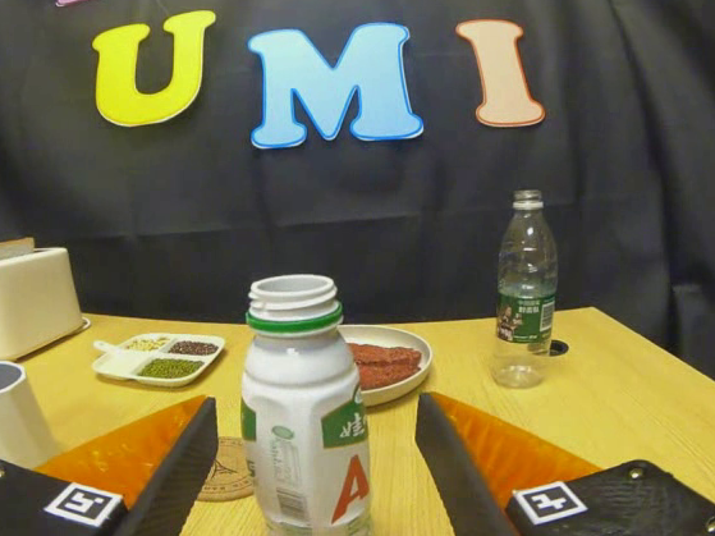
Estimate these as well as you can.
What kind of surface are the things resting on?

A light wooden table

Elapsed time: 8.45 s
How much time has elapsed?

8.45 s

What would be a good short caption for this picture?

Gripper facing bottles and dishes

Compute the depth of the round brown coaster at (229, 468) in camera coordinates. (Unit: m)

approx. 0.273 meters

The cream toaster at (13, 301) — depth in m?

approx. 0.464 meters

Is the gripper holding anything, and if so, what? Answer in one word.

Nothing

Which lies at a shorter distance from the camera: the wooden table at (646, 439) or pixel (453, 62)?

the wooden table at (646, 439)

